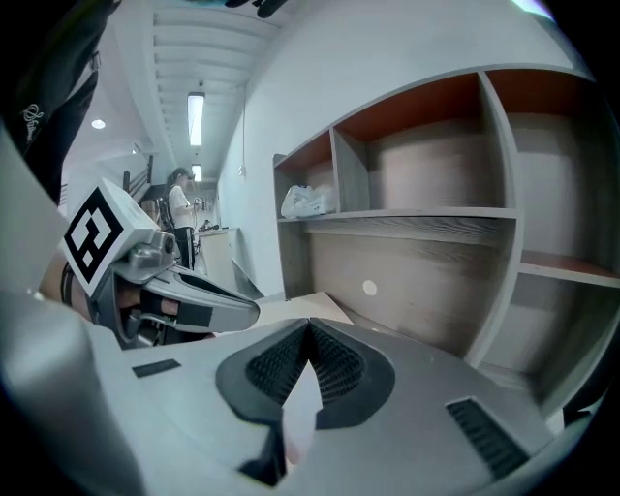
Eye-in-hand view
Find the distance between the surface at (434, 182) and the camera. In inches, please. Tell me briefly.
Looking through the camera, the surface at (434, 182) is about 9.6 inches away.

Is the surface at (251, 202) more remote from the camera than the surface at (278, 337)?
yes

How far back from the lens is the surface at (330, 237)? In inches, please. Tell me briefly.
The surface at (330, 237) has a depth from the camera of 20.7 inches.

